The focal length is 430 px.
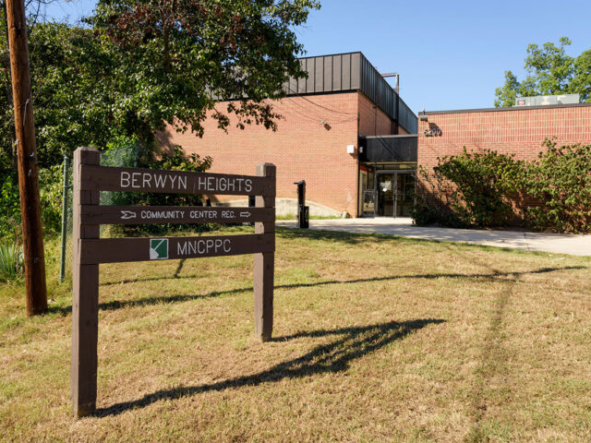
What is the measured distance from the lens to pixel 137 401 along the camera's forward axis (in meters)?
3.14

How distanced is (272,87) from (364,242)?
483 centimetres

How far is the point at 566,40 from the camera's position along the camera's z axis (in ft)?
145

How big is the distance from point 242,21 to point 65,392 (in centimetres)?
981

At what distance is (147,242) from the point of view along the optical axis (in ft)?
10.8

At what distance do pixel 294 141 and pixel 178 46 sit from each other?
11.0m

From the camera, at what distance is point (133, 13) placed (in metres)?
10.7

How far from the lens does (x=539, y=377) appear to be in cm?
348

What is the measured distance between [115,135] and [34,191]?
7298mm

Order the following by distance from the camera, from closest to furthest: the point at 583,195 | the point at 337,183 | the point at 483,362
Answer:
the point at 483,362, the point at 583,195, the point at 337,183

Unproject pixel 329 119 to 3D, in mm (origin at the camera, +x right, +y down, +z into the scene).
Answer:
(1599, -4853, 20628)

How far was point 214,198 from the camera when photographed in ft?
77.0

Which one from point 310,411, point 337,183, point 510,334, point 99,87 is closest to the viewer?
point 310,411

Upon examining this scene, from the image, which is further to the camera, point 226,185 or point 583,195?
point 583,195

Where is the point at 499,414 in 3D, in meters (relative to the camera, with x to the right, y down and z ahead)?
(1.37, 1.31, 2.95)

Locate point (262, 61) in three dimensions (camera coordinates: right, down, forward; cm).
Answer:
(-87, -422, 1139)

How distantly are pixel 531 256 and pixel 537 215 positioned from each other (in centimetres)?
649

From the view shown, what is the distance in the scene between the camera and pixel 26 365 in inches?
151

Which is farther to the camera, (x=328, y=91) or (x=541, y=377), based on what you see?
(x=328, y=91)

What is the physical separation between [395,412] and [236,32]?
389 inches

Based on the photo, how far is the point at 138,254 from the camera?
128 inches

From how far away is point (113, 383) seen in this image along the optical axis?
11.2ft

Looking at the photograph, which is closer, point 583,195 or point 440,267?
point 440,267
